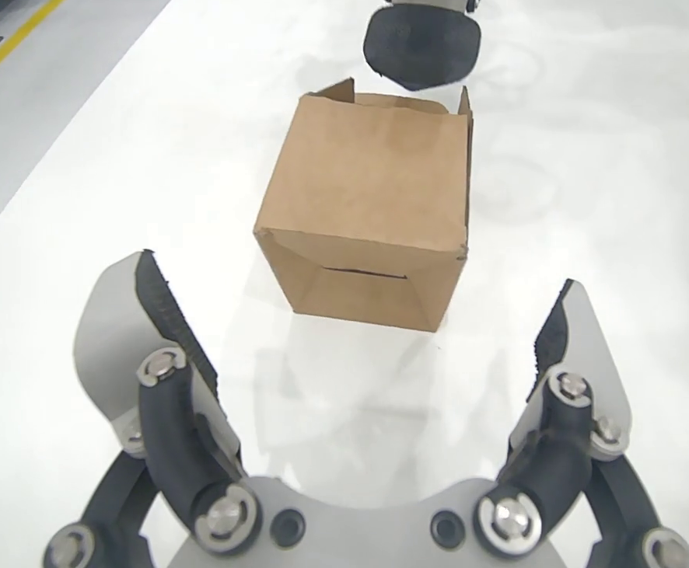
Given pixel (90, 466) and pixel (556, 218), return the one farther from the camera. Answer: The more distant is pixel (556, 218).
Could you work out the distance between pixel (556, 218) and pixel (668, 201) (centimetres)? Answer: Around 8.8 centimetres, point to point.
Looking at this photo, what's the depth of pixel (676, 548) (centimetres)? Answer: Approximately 5.9 centimetres.
